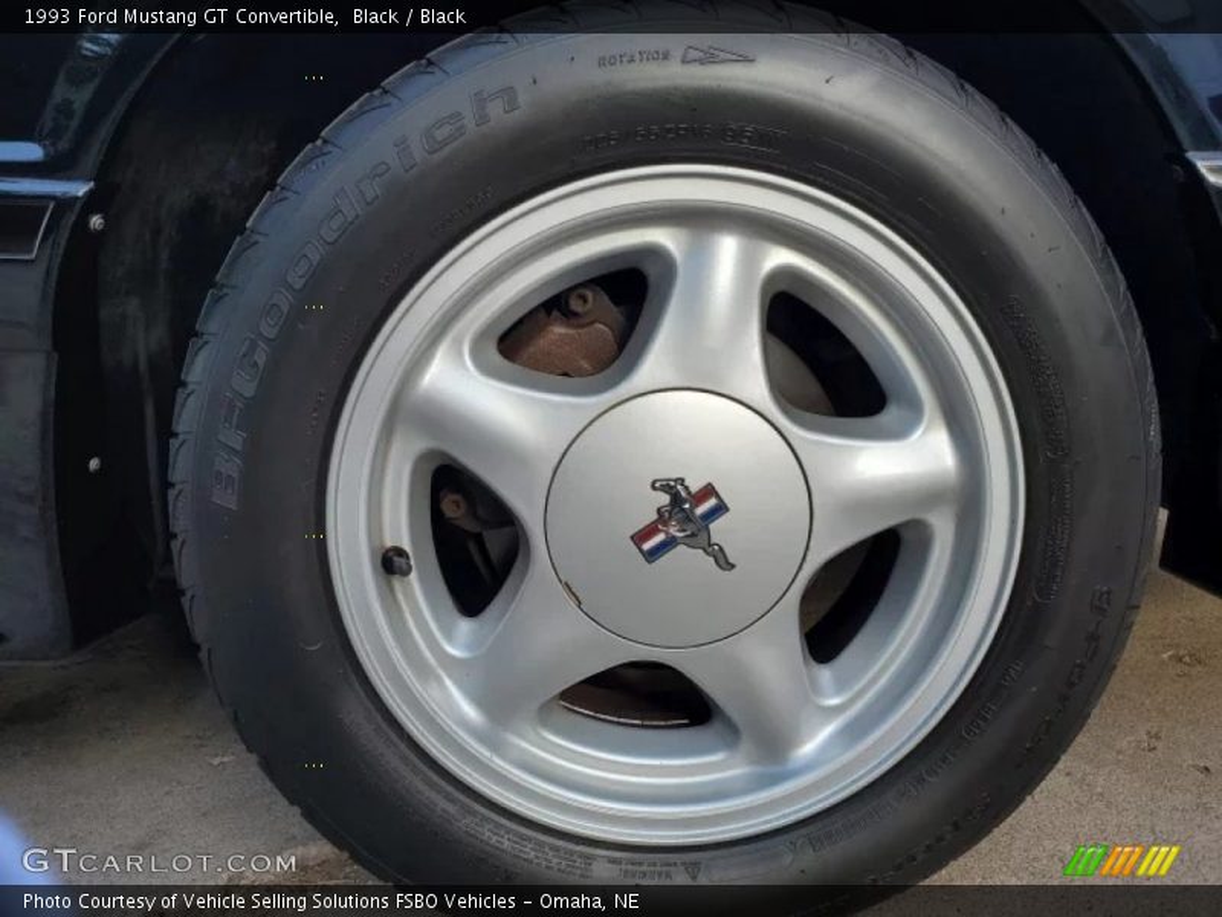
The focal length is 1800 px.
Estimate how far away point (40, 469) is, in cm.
117.8
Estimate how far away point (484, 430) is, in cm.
113.2
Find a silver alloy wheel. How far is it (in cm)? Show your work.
Location: (608, 483)
Edges: (364, 667), (987, 349)
Size in the image = √((987 − 364)² + (667 − 349)²) = 699 px
True size ≈ 44.3 cm
Depth = focal length × true size / size in the image = 1800 × 44.3 / 699 = 114.1 cm
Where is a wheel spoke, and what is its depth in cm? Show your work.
Location: (494, 425)
Edges: (407, 388), (561, 454)
Size in the image = √((561 − 407)² + (454 − 388)²) = 168 px
True size ≈ 10.5 cm
Depth = focal length × true size / size in the image = 1800 × 10.5 / 168 = 112.5 cm
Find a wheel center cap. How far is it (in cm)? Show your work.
Location: (678, 517)
Edges: (553, 560), (804, 477)
Size in the image = √((804 − 553)² + (560 − 477)²) = 264 px
True size ≈ 16.5 cm
Depth = focal length × true size / size in the image = 1800 × 16.5 / 264 = 112.5 cm
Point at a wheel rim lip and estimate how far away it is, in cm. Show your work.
Location: (523, 783)
Edges: (327, 550), (1005, 599)
Size in the image = √((1005 − 327)² + (599 − 550)²) = 680 px
True size ≈ 43.9 cm
Depth = focal length × true size / size in the image = 1800 × 43.9 / 680 = 116.2 cm
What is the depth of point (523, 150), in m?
1.086
